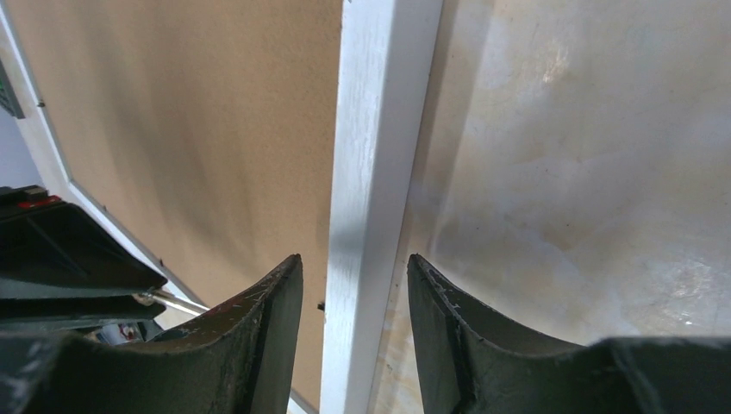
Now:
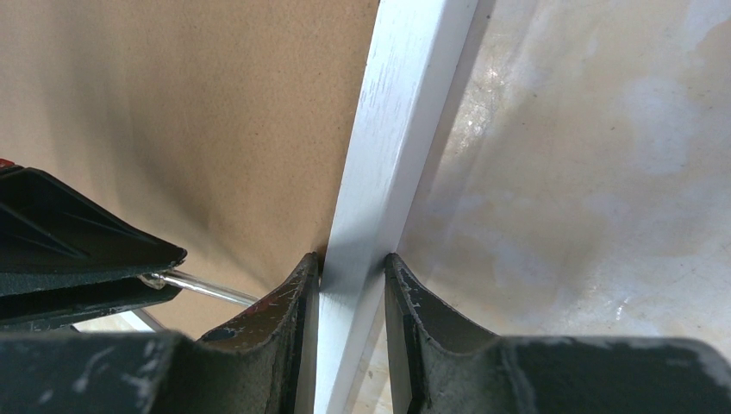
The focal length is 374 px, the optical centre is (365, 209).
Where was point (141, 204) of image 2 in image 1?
[181, 202]
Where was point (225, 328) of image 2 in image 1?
on the gripper
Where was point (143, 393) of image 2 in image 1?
on the gripper
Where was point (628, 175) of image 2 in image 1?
[484, 89]
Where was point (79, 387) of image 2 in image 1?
on the gripper
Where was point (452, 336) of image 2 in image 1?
on the gripper
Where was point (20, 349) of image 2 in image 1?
on the gripper
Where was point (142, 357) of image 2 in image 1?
on the gripper
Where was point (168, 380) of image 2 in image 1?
on the gripper
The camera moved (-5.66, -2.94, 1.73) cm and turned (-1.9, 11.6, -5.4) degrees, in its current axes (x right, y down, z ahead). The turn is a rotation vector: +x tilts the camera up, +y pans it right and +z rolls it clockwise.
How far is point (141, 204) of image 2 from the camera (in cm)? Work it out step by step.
In image 1: (181, 202)
Lens distortion: small
Corrected for the turn = (181, 202) rotated by (1.9, -11.6, 5.4) degrees = (77, 164)
Parallax in x = 77 - 141 = -64 px
Pixels from centre = 77 - 365 = -288 px
Depth = (focal length × move right - pixels from centre × move ahead) / parallax = (374 × (-5.66) - (-288) × 1.73) / (-64) = (-2116.84 - (-498.24)) / (-64) = -1618.6 / (-64) = 25.3 cm
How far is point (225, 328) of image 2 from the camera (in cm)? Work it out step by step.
In image 1: it moves with the camera, so can't triangulate
Estimated depth ≈ 7.7 cm
